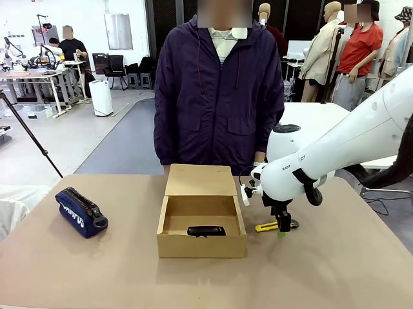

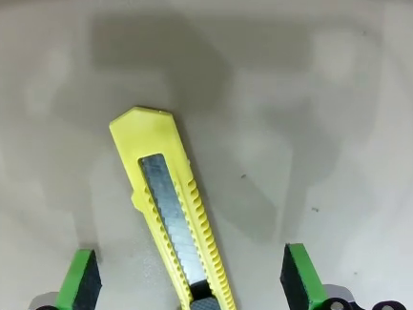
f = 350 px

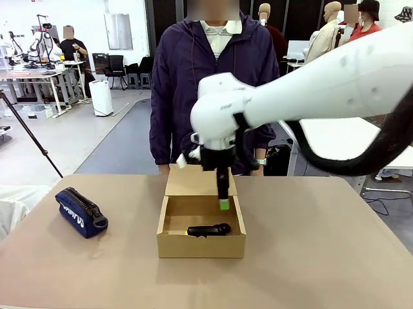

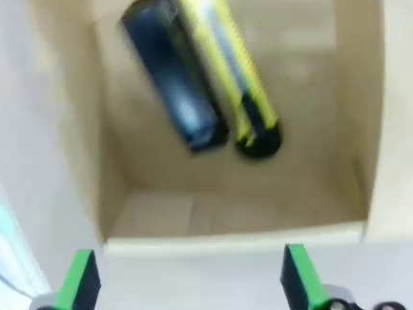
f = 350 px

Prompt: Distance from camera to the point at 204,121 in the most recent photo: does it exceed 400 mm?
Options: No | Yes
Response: No

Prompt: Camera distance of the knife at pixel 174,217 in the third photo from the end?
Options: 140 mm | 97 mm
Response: 140 mm

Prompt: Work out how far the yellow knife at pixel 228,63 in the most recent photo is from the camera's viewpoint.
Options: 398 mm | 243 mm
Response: 243 mm

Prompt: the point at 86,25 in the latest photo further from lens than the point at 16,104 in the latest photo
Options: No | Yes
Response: No

